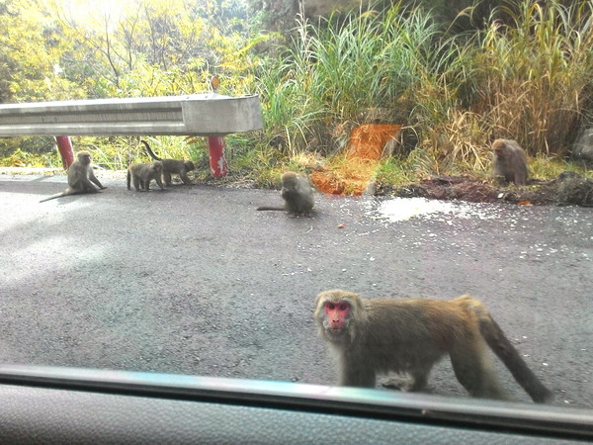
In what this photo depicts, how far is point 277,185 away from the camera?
3393mm

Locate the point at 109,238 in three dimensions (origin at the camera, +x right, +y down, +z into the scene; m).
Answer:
(-1.03, 0.09, 2.56)

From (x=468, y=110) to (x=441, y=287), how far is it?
1.58 metres

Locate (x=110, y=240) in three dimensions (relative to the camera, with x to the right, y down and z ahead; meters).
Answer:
(-1.02, 0.10, 2.53)

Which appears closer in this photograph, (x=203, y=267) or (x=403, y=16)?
(x=203, y=267)

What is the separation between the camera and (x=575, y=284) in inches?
62.3

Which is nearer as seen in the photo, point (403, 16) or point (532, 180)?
point (532, 180)

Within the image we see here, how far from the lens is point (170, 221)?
9.49ft

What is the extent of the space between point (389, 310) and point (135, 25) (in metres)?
3.53

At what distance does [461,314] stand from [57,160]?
3979mm

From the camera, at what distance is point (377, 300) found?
1.53 meters

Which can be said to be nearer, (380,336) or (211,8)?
(380,336)

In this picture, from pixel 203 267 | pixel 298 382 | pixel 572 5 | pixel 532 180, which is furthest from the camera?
pixel 572 5

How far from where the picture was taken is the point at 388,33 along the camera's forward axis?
387 centimetres

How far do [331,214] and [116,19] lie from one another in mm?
2476

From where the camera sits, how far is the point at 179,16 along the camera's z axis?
401 cm

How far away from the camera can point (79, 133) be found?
3861 millimetres

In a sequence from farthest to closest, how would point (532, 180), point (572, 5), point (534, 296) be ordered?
1. point (572, 5)
2. point (532, 180)
3. point (534, 296)

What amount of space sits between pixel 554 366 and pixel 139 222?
7.86 ft

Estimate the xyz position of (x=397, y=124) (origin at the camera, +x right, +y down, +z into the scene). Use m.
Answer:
(0.64, -0.62, 2.94)

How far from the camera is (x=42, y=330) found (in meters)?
1.66

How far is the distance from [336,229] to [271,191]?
1008 millimetres

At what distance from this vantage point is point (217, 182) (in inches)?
147
